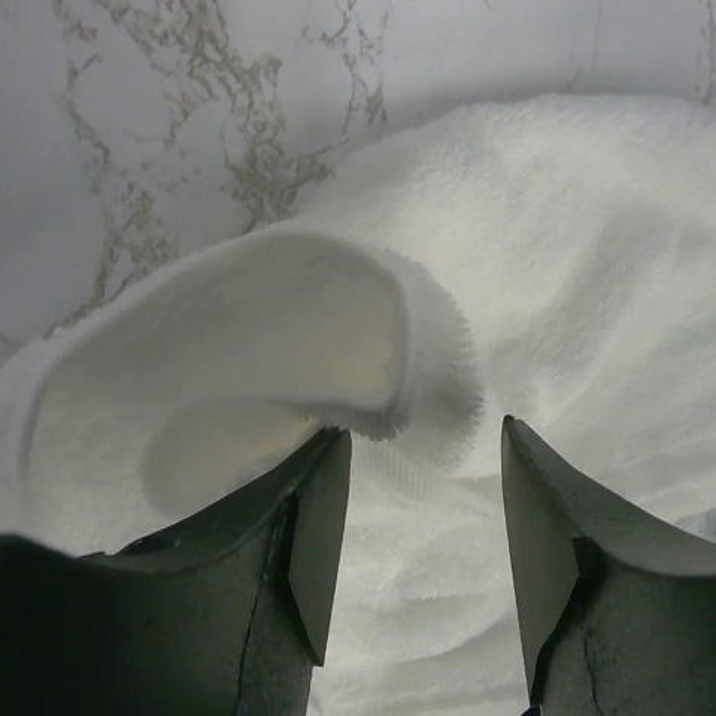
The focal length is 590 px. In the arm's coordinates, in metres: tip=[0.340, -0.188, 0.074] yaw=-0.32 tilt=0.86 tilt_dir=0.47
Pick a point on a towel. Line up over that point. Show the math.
Towel: pixel (272, 343)
Where the gripper would land: (304, 370)
Error right in the picture ≈ -0.026 m
Error up in the picture ≈ 0.022 m
Picture right, in the arm's axes = (cos(yaw), sin(yaw)) = (cos(-0.32), sin(-0.32)) = (0.949, -0.315)
Picture up, in the arm's axes = (-sin(yaw), cos(yaw)) = (0.315, 0.949)
Move = error right * picture right + error up * picture up = -0.026 * (0.949, -0.315) + 0.022 * (0.315, 0.949) = (-0.018, 0.029) m
New position = tip + move = (0.340, -0.188) + (-0.018, 0.029) = (0.322, -0.159) m
Length of the move = sqrt((-0.018)^2 + 0.029^2) = 0.034 m
Lined up before the move (within 0.02 m)? 0.034 >= 0.02, so no
